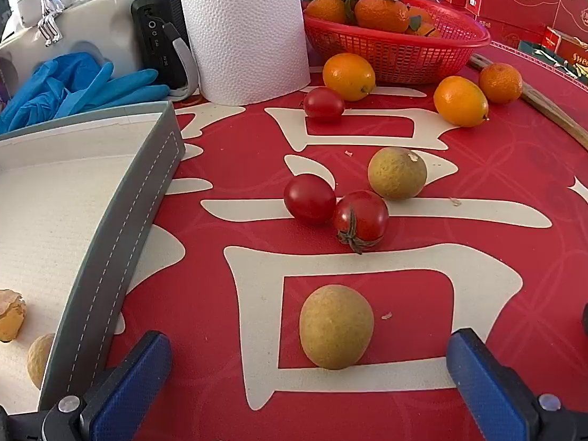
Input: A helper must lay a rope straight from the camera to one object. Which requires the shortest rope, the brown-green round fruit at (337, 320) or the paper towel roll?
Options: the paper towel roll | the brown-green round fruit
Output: the brown-green round fruit
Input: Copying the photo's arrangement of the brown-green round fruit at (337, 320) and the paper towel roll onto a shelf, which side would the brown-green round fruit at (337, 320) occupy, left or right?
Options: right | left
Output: right
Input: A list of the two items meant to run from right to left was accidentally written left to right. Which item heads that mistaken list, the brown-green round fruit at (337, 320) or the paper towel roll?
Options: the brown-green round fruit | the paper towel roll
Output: the paper towel roll
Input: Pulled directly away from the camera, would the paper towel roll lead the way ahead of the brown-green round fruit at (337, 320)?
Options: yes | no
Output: yes
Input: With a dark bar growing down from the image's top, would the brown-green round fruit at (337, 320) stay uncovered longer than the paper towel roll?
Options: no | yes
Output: yes
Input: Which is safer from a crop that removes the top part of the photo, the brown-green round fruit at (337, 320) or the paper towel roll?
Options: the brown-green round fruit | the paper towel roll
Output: the brown-green round fruit
